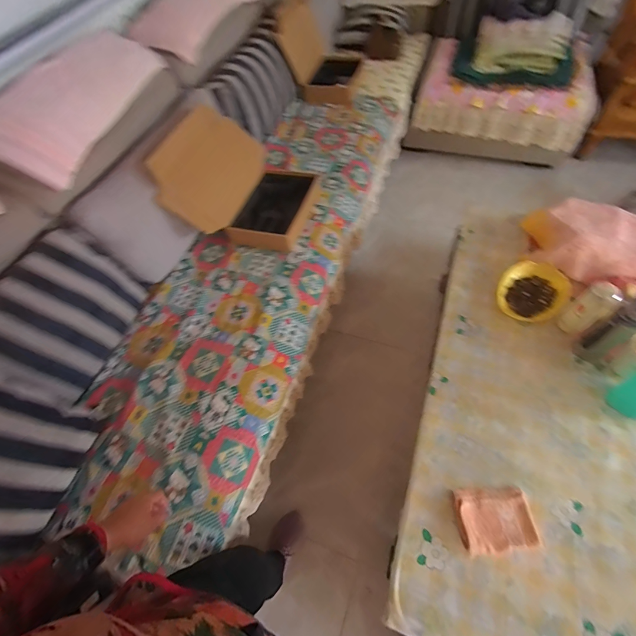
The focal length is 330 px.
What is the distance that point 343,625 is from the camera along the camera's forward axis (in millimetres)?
1053

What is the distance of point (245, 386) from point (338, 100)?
1.743 m

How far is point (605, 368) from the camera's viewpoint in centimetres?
90.5

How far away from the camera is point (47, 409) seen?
0.849 meters

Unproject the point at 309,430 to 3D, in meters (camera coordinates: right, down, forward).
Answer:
(-0.036, 0.474, 1.407)

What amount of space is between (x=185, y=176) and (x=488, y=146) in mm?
1878

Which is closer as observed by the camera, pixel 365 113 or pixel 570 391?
pixel 570 391

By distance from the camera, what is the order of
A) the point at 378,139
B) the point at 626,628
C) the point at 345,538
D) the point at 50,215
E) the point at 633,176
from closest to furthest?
1. the point at 626,628
2. the point at 50,215
3. the point at 345,538
4. the point at 378,139
5. the point at 633,176

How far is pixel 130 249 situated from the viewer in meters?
1.234

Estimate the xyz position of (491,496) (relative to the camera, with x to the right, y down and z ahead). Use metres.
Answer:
(0.403, 0.415, 0.773)

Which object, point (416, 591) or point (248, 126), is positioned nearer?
point (416, 591)

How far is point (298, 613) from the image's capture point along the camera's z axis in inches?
42.36

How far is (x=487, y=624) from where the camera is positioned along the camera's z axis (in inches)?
26.78

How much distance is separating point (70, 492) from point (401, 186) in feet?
7.623

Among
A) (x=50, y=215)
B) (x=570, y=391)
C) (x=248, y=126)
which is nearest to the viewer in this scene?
(x=570, y=391)

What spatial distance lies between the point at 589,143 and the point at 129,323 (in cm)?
274.0

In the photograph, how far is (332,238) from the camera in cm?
134.5

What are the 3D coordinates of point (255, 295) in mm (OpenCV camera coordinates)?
(-229, -83, 1214)

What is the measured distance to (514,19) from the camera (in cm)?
199.9

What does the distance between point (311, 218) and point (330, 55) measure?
5.689 feet

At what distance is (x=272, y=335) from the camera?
111.2cm

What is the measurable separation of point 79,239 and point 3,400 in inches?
19.73
